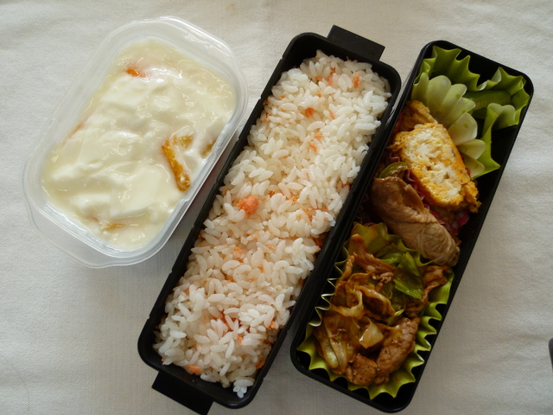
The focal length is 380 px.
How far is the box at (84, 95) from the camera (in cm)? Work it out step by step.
Edges: (203, 30), (66, 253)
Physical size ≈ 16.1 cm
Size in pixels = sqrt((203 - 66)^2 + (253 - 30)^2) = 262 px
Depth = focal length * physical size / size in pixels = 380 * 16.1 / 262 = 23.4 cm
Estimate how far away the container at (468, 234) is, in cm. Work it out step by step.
Edges: (480, 56), (342, 393)
Physical size ≈ 21.8 cm
Size in pixels = sqrt((480 - 342)^2 + (393 - 56)^2) = 364 px
Depth = focal length * physical size / size in pixels = 380 * 21.8 / 364 = 22.8 cm
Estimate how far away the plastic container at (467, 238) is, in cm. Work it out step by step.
Edges: (481, 57), (341, 393)
Physical size ≈ 21.7 cm
Size in pixels = sqrt((481 - 341)^2 + (393 - 57)^2) = 364 px
Depth = focal length * physical size / size in pixels = 380 * 21.7 / 364 = 22.7 cm
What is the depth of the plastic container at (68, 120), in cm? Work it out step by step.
Edges: (203, 30), (66, 253)
Physical size ≈ 16.1 cm
Size in pixels = sqrt((203 - 66)^2 + (253 - 30)^2) = 262 px
Depth = focal length * physical size / size in pixels = 380 * 16.1 / 262 = 23.4 cm
